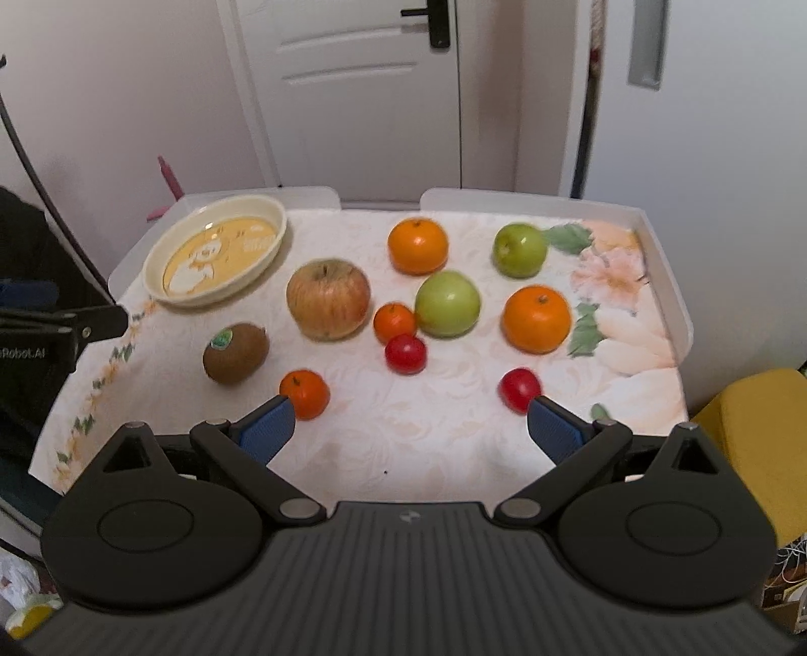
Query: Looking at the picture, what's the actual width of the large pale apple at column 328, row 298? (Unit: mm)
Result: Approx. 69 millimeters
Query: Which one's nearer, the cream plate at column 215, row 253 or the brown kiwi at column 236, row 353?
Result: The brown kiwi
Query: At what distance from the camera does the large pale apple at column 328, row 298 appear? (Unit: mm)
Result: Approx. 285 millimeters
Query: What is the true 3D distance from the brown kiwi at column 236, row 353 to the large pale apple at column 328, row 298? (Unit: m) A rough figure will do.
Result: Approx. 0.09 meters
